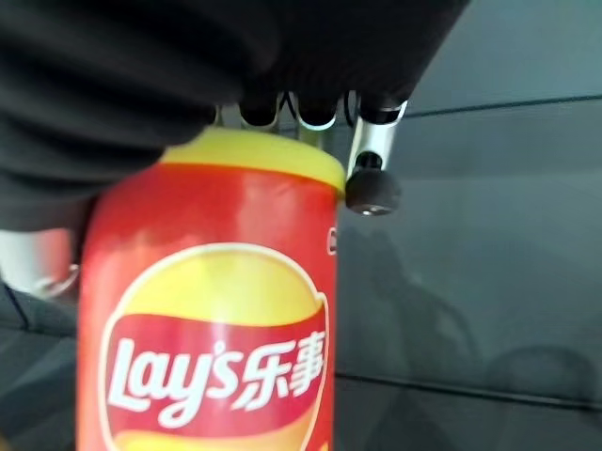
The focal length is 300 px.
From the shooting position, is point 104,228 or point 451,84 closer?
point 104,228

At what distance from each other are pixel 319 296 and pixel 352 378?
0.717 ft

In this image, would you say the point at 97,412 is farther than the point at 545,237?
No

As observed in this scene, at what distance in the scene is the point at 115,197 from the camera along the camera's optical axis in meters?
0.064

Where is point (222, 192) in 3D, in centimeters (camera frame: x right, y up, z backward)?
(-1.4, 1.0, -6.4)

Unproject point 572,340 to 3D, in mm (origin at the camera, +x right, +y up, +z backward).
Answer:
(185, -65, -191)

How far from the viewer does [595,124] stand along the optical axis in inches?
5.47

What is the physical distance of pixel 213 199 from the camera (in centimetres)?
6.3

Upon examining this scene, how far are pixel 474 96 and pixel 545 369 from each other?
193 mm

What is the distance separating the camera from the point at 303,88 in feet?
0.219

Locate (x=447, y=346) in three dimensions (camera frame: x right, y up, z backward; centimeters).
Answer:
(12.0, -8.0, -22.3)

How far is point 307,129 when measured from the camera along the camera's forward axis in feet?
0.389

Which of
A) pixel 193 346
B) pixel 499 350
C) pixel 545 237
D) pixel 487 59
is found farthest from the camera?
pixel 499 350

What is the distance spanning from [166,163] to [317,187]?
3.5 centimetres

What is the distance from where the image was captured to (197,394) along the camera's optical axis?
0.061 m

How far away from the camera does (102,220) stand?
0.066m

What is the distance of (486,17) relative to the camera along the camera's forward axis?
0.435 ft

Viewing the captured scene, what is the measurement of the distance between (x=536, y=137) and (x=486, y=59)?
4.7 centimetres

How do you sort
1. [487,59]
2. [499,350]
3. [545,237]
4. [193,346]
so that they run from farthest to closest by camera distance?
[499,350] > [545,237] > [487,59] > [193,346]

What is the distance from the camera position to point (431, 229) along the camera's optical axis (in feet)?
0.616

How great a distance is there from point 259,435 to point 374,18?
3.20 inches

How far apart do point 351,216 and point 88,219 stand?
158 mm
